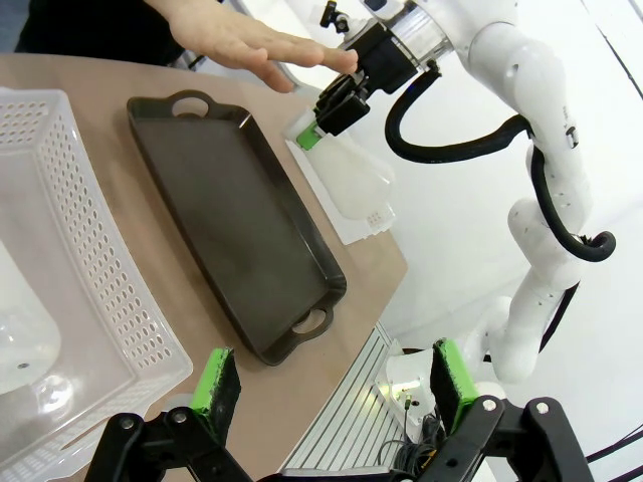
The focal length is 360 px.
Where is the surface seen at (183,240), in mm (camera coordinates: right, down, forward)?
(-164, -7, 417)

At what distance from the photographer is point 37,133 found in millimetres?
265

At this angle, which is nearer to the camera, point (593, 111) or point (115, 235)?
point (115, 235)

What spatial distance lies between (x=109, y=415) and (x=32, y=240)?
169 millimetres

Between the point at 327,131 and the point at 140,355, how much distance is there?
0.32 meters

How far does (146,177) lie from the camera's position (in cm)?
40.5

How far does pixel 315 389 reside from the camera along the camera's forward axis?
49.5 centimetres

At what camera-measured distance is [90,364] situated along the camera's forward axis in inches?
10.38

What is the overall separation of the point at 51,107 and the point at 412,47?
387 mm

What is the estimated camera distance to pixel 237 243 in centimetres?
49.4

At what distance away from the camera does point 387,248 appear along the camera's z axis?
0.98m

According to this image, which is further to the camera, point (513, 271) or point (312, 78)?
point (513, 271)

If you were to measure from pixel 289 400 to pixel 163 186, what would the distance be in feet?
1.02

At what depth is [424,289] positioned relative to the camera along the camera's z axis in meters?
1.78

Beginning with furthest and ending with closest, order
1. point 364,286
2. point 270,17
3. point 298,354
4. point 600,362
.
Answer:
point 600,362 > point 270,17 > point 364,286 > point 298,354

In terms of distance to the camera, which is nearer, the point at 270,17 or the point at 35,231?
the point at 35,231

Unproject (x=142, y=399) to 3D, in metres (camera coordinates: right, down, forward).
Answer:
(-0.140, 0.120, 0.245)

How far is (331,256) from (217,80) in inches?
15.92

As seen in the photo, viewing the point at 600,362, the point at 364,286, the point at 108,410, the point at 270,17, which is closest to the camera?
the point at 108,410

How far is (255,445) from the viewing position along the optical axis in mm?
367

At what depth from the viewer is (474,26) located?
33.8cm

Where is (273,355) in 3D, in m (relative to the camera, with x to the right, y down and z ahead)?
(-0.058, 0.136, 0.438)

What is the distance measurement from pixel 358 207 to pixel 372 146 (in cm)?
119.6
